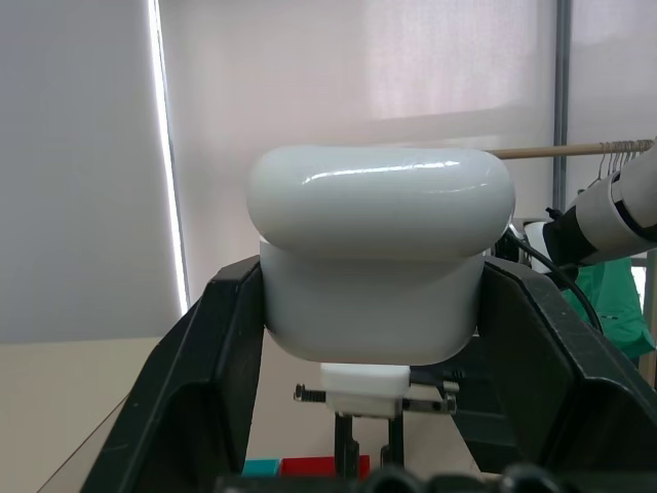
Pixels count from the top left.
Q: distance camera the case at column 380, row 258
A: About 8.2 centimeters
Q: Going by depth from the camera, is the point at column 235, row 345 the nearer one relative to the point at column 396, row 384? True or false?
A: True
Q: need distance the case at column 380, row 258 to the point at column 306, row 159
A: About 2.4 centimeters
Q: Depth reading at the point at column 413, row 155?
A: About 7.6 centimeters
